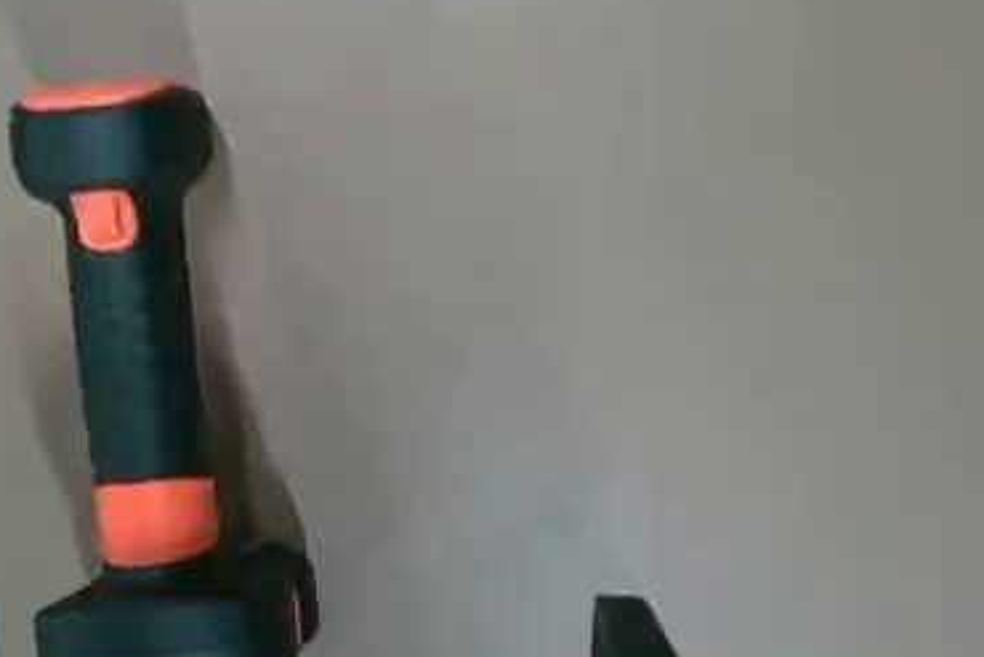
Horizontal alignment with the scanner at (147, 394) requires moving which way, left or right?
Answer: Left, no doubt.
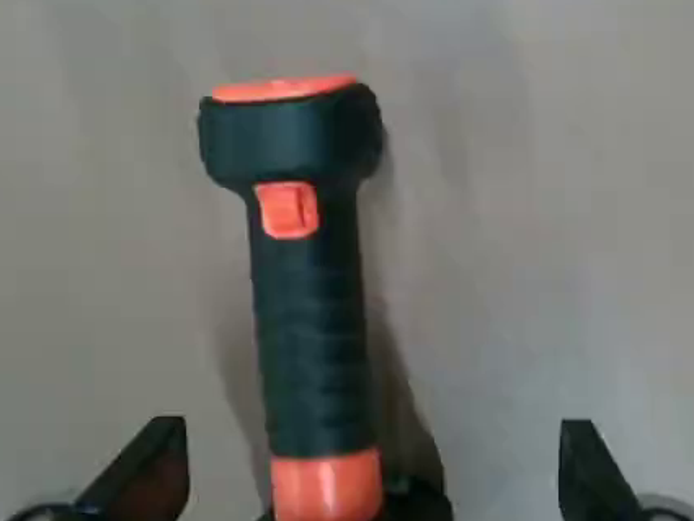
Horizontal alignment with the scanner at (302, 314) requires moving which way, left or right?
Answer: Left, no doubt.
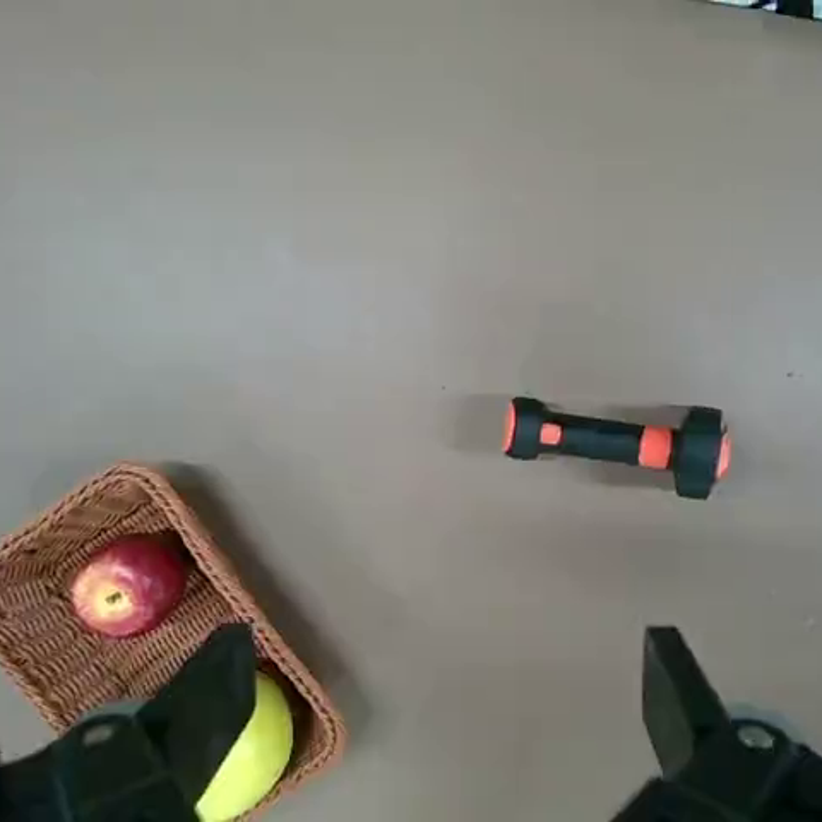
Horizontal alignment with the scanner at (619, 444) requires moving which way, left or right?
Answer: Right, no doubt.
